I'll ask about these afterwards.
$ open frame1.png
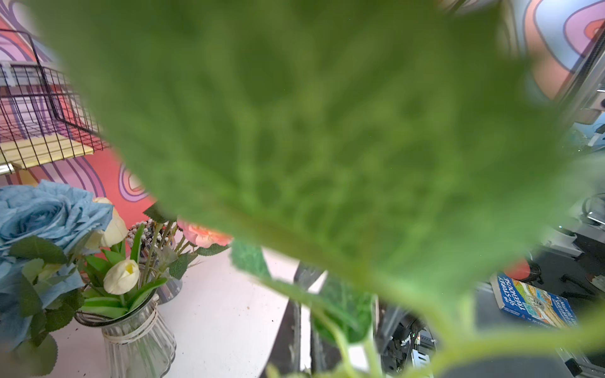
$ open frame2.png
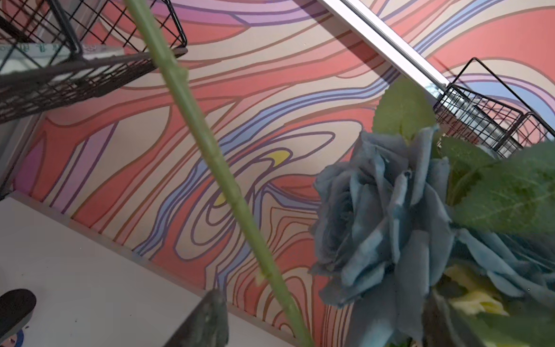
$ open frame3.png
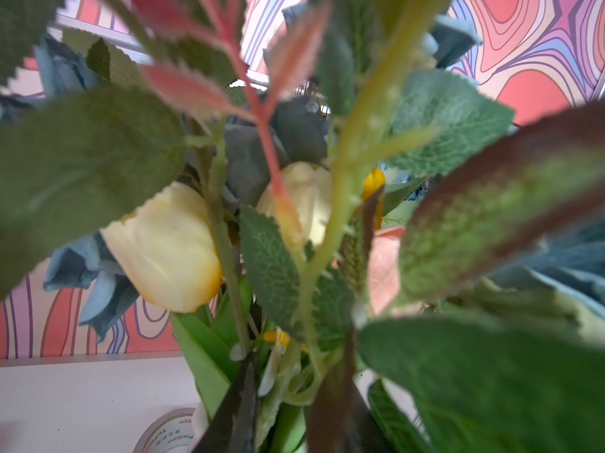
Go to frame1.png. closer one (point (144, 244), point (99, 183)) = point (144, 244)
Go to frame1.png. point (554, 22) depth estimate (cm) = 46
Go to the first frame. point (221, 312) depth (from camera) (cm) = 51
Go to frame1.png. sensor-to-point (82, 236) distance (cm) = 19
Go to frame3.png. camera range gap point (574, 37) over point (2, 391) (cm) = 25
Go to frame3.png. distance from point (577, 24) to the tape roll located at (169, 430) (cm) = 103
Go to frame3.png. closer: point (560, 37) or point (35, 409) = point (35, 409)
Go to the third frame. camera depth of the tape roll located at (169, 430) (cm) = 30
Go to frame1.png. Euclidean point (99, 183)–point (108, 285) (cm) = 43
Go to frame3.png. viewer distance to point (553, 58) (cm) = 58
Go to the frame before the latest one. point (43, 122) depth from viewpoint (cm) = 47
